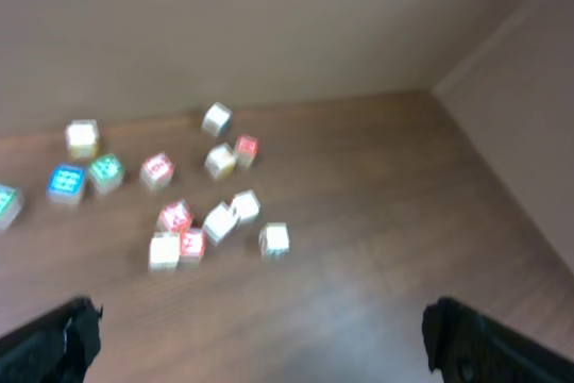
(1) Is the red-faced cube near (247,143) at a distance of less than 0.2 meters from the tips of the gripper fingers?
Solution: Nope
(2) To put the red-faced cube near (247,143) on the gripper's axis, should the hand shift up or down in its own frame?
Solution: Down
